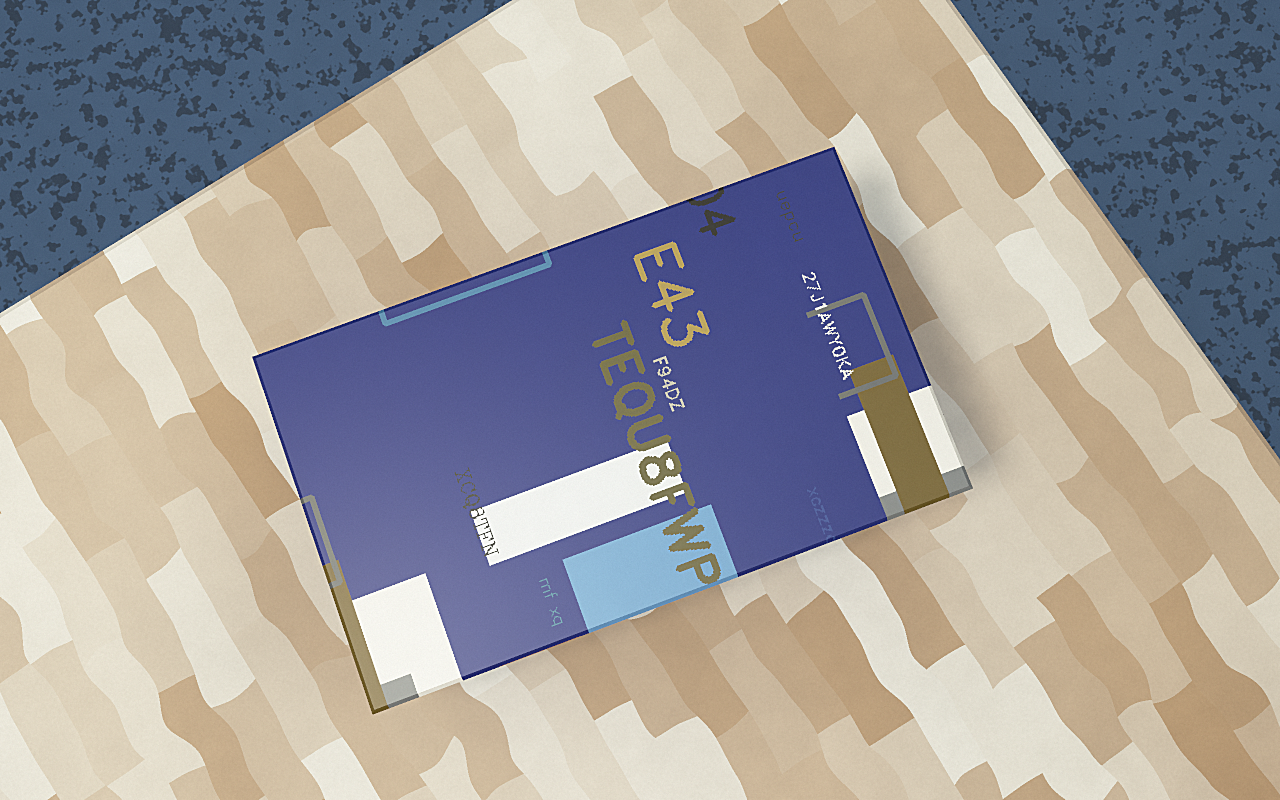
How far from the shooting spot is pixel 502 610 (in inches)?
10.31

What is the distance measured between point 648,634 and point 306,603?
8.4cm

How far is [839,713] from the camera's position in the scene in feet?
1.051

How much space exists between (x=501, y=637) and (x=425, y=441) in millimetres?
42

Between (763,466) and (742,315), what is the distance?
1.22 inches

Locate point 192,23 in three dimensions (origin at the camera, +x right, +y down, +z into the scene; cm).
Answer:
(-41.2, -34.7, 122.4)

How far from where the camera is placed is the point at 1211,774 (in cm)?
31.9

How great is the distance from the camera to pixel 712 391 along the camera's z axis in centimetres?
26.8

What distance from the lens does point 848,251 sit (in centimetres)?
27.2

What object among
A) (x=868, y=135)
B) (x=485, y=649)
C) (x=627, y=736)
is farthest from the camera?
(x=868, y=135)

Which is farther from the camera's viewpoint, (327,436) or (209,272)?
(209,272)

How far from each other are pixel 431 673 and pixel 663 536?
0.053 m

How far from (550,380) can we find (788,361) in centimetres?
4.8

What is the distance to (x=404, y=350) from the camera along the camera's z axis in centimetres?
26.9

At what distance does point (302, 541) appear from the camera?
0.326 meters

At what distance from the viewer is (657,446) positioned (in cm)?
26.6

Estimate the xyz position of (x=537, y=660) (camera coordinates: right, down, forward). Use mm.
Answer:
(-25, 63, 322)

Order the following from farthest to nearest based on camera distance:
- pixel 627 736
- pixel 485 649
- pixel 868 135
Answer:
1. pixel 868 135
2. pixel 627 736
3. pixel 485 649

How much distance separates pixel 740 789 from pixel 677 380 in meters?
0.110

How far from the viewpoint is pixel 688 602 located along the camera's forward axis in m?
0.324

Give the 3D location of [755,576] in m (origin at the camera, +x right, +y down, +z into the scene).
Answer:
(0.028, 0.043, 0.325)

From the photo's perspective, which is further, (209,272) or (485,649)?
(209,272)

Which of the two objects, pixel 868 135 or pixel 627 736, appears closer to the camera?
pixel 627 736
